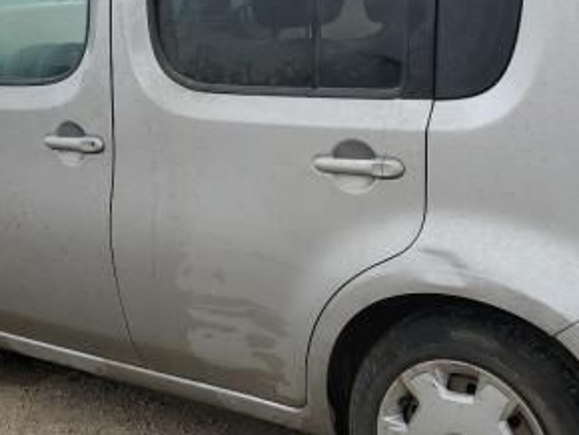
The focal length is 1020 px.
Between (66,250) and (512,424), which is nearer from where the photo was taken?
(512,424)

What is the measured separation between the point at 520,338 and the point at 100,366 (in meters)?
1.51

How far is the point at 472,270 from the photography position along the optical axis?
93.2 inches

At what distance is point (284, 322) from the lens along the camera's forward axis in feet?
9.06

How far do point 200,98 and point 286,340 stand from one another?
2.34 ft

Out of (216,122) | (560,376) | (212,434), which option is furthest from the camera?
(212,434)

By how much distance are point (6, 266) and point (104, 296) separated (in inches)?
18.0

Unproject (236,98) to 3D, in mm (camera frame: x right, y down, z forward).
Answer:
(-143, -324, 2796)

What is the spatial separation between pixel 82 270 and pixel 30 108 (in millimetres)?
537

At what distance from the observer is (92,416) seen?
373 cm

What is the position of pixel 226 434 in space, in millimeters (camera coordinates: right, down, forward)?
(-214, 742, 3520)

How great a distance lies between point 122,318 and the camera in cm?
315

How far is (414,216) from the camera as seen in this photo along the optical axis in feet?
8.13

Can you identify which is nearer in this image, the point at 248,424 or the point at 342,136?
the point at 342,136

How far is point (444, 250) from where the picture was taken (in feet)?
7.92

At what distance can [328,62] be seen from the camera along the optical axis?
2.63 metres

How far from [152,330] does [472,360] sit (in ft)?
3.50

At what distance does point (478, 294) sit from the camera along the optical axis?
92.7 inches

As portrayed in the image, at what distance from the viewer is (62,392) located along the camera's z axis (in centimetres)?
395

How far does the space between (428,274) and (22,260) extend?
1.53 meters

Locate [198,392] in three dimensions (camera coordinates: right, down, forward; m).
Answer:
(-0.27, 0.53, 3.10)

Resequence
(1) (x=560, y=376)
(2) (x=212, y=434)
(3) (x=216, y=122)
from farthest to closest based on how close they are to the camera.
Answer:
(2) (x=212, y=434) > (3) (x=216, y=122) > (1) (x=560, y=376)

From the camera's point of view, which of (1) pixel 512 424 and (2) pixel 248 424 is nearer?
(1) pixel 512 424
